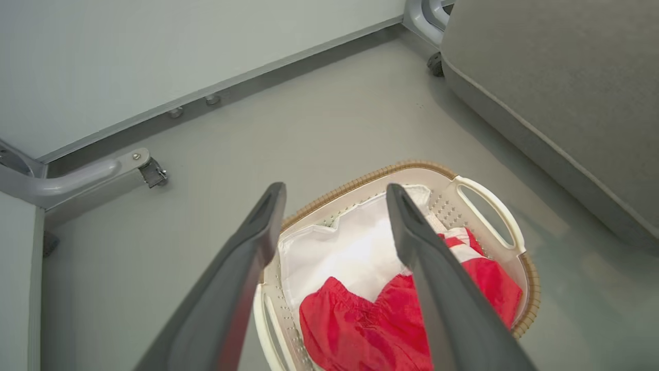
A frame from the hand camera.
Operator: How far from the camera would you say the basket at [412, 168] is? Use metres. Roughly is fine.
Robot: That's 0.36 metres.
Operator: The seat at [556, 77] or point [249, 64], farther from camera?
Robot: Point [249, 64].
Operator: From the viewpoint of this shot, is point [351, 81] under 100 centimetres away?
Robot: yes
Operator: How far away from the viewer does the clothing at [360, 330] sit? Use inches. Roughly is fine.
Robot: The camera is 10 inches from the clothing at [360, 330].
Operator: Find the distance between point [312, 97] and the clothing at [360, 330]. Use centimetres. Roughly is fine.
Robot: About 56 centimetres, straight-line.
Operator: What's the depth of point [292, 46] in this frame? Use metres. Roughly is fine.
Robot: Its depth is about 0.59 metres.
